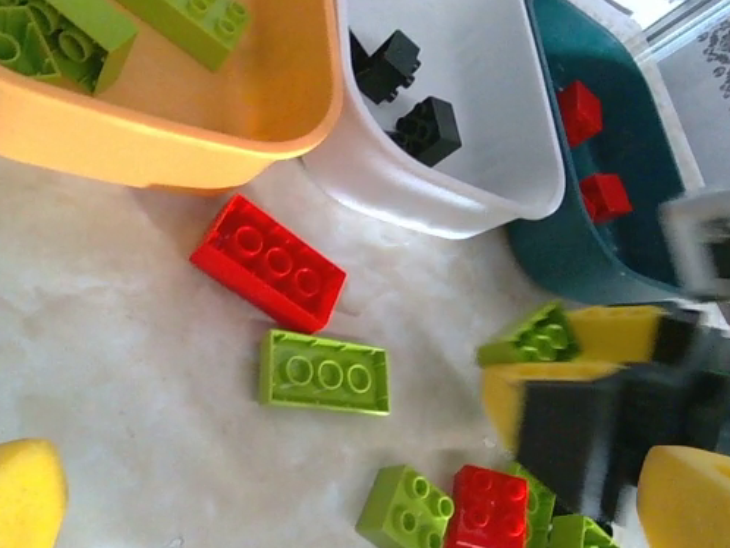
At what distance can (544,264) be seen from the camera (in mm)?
381

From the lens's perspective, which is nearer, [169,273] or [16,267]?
[16,267]

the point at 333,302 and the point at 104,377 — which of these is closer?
the point at 104,377

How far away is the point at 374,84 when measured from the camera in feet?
1.144

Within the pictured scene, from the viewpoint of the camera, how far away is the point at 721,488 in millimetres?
77

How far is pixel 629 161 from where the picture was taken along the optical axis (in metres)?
0.493

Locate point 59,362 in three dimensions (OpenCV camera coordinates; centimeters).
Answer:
(-11.0, 3.2, 20.3)

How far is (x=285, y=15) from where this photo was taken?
28.8 centimetres

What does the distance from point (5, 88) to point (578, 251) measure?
0.307 m

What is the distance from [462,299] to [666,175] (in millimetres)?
238

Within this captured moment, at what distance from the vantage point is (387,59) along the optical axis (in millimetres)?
333

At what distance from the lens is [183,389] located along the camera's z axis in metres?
0.228

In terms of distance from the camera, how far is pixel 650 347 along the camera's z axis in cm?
28.4

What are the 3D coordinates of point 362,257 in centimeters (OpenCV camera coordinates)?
(-0.1, -0.9, 31.3)

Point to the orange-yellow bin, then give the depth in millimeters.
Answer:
(181, 141), 194 millimeters

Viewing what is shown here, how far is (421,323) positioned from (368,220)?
0.065 metres

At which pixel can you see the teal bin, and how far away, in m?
(576, 251), 0.357 m

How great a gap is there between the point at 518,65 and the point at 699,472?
35.2 centimetres

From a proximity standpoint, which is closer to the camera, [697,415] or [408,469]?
[697,415]
